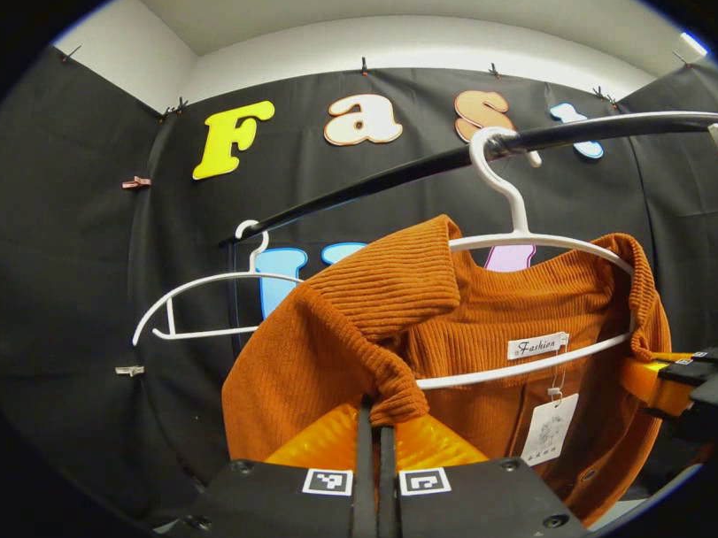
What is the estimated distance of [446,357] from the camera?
0.577 feet

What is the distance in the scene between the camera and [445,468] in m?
0.064

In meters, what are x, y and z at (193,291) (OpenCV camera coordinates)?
(-0.508, 0.079, 0.758)

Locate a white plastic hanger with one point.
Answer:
(524, 237)

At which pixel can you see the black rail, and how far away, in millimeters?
(383,186), 242 millimeters

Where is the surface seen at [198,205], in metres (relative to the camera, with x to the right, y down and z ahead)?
(-0.514, -0.226, 0.780)

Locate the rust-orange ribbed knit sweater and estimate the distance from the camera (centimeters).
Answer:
(516, 314), 18.3 centimeters

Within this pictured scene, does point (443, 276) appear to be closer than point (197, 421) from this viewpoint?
Yes

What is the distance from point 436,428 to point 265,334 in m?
0.104

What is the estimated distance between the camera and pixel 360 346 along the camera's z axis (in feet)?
0.389

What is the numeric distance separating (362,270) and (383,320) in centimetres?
3.0

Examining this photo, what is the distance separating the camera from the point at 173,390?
0.716 meters

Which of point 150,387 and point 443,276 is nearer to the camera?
point 443,276

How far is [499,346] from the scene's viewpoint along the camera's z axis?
0.177 meters

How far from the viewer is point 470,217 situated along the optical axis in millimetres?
710

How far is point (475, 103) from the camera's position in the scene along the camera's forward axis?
0.742 m

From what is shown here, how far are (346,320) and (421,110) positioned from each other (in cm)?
90.4

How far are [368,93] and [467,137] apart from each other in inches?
14.88

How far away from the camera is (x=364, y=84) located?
0.794 m

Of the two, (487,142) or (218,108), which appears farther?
(218,108)
